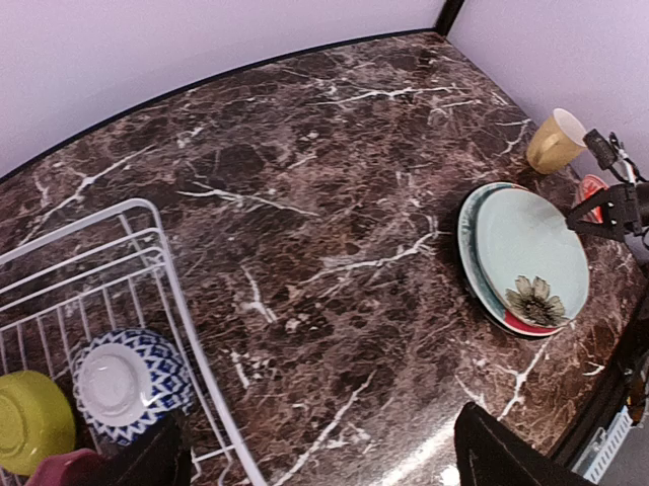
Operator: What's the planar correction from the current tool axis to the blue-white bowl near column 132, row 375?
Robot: 14.7 centimeters to the left and 10.2 centimeters down
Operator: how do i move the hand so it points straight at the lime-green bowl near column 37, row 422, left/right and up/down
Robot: 24.3 centimeters to the left and 13.6 centimeters down
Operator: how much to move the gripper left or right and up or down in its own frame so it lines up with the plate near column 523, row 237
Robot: 27.1 centimeters to the right and 6.9 centimeters down
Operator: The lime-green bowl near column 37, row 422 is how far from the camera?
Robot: Approx. 20.4 centimeters
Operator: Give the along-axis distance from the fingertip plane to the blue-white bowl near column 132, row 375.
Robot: Approx. 10.9 centimeters
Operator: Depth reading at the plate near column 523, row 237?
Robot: Approx. 40.5 centimeters
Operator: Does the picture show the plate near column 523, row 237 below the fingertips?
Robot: No
